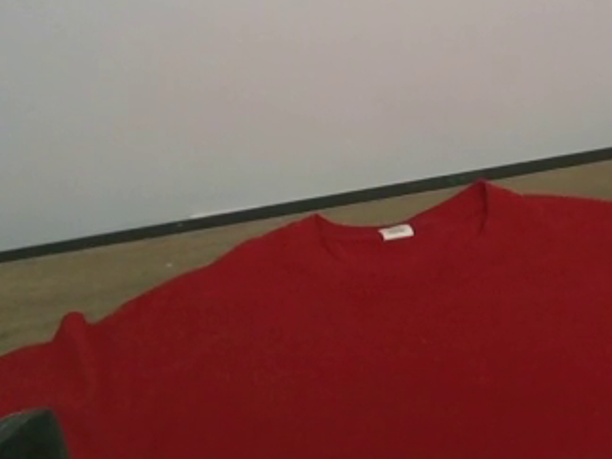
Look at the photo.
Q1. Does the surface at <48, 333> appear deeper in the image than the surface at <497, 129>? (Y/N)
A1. N.

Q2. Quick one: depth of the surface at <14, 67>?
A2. Roughly 24.2 inches.

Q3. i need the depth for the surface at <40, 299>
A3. Roughly 25.0 inches.

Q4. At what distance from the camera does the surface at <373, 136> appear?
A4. The depth is 27.0 inches.

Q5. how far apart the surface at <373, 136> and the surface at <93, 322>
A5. About 11.3 inches, straight-line.

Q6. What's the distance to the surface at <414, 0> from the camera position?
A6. Roughly 23.9 inches from the viewpoint.

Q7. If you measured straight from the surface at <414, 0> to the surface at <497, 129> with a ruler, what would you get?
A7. Estimated: 6.3 inches.

